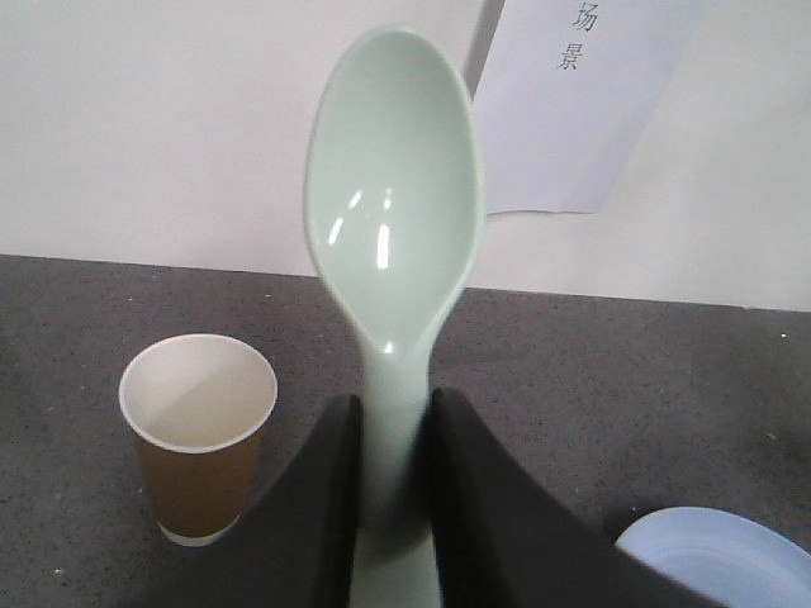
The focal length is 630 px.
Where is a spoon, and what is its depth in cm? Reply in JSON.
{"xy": [395, 195], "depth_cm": 12.9}
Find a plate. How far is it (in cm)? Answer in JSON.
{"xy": [719, 554], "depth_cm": 48.7}
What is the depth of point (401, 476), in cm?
11.3
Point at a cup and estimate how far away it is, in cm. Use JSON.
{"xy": [195, 392], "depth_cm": 41.7}
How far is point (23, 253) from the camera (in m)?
0.617
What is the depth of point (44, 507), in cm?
43.2
